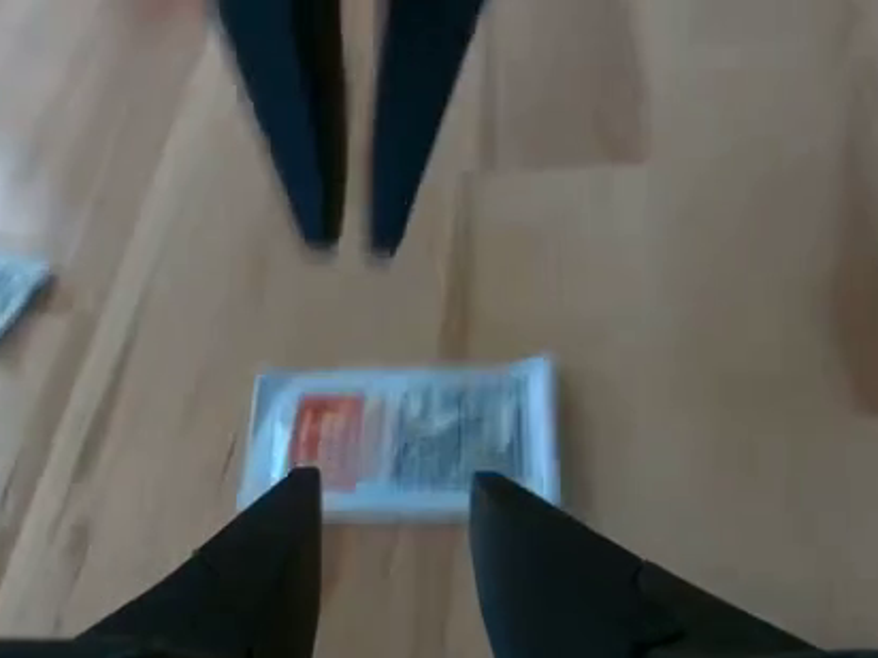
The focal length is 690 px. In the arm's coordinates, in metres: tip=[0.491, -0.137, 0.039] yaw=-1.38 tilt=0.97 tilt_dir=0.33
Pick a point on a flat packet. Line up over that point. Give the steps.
Flat packet: at (401, 435)
Going straight down, the gripper lands at: (425, 567)
Offset right in the image ~ -0.002 m
Offset up in the image ~ 0.027 m
Image right, in the arm's axes = (cos(yaw), sin(yaw)) = (cos(-1.38), sin(-1.38)) = (0.190, -0.982)
Image up, in the arm's axes = (-sin(yaw), cos(yaw)) = (0.982, 0.190)
Move = offset right * image right + offset up * image up = -0.002 * (0.190, -0.982) + 0.027 * (0.982, 0.190) = (0.026, 0.007) m
Target = tip + move = (0.491, -0.137) + (0.026, 0.007) = (0.517, -0.130) m
Distance to move = sqrt(0.026**2 + 0.007**2) = 0.027 m
Lined up before the move (within 0.02 m)? 0.027 >= 0.02, so no
